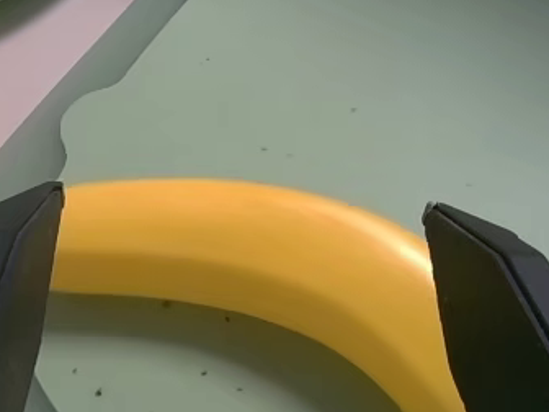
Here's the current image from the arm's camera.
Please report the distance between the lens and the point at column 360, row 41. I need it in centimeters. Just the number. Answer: 26.2
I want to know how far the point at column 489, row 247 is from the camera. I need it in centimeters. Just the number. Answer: 10.8
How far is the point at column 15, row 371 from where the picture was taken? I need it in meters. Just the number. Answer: 0.091
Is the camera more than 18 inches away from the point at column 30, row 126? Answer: No
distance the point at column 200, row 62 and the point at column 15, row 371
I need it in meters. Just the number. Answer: 0.185
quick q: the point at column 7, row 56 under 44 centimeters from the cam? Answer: Yes
